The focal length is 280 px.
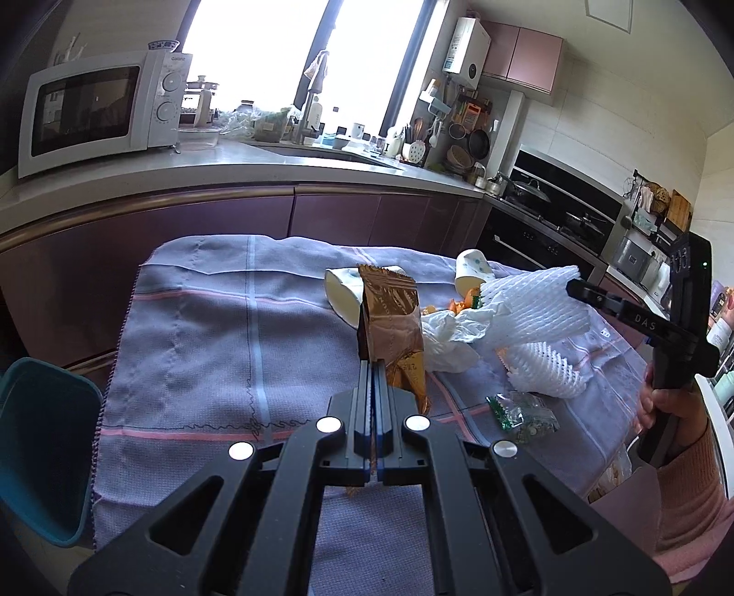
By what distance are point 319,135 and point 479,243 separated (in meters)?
1.142

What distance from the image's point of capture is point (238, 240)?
1.093 feet

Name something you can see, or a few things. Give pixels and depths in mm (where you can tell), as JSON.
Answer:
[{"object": "green wrapper", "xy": [521, 412], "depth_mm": 224}, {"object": "teal bin", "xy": [42, 454]}, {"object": "gold snack wrapper", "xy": [391, 316], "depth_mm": 136}, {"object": "cloth-covered table", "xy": [197, 330], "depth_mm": 211}, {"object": "net", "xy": [536, 311]}]

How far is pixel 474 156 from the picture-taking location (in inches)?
73.56

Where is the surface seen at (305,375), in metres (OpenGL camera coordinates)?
(-0.053, -0.065, -0.219)

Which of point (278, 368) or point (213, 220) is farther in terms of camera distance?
point (213, 220)

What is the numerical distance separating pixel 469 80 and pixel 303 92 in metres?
1.235

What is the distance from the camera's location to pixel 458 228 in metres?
1.534

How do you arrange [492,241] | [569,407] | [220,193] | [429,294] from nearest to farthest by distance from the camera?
1. [569,407]
2. [429,294]
3. [220,193]
4. [492,241]

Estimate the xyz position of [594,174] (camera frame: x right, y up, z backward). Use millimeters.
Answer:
(1638, 893, -1427)

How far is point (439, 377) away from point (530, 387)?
0.102m

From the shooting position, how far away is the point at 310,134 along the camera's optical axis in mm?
1048

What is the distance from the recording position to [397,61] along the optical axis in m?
1.337

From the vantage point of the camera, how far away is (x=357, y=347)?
0.853 feet

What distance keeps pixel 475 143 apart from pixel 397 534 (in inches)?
90.78

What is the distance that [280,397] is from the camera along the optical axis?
0.185m

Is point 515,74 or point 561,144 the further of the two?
point 561,144

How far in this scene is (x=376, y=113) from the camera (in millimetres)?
1513
